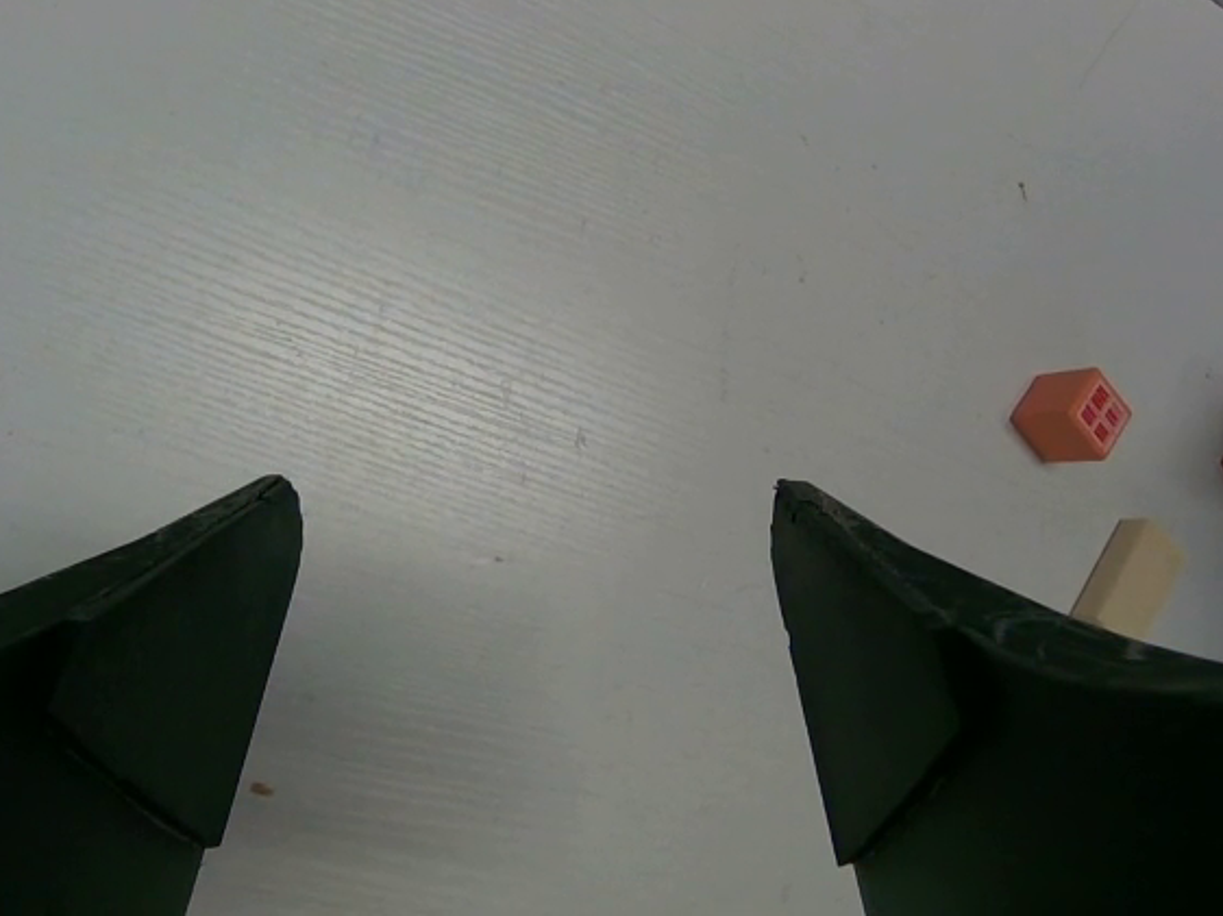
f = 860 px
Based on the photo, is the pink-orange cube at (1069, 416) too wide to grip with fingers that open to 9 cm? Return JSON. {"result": false}
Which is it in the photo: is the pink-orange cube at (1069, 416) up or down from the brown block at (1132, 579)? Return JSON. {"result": "up"}
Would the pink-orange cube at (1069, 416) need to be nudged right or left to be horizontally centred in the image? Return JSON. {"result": "left"}
